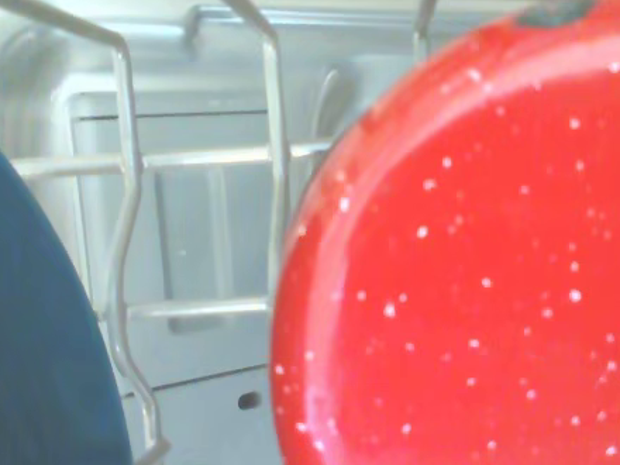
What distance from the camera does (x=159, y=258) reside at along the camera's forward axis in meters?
0.31

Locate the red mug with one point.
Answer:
[554,290]

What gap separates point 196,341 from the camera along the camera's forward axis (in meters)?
0.32

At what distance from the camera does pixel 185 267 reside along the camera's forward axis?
318mm

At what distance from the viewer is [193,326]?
316mm

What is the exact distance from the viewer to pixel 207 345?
31.8 centimetres
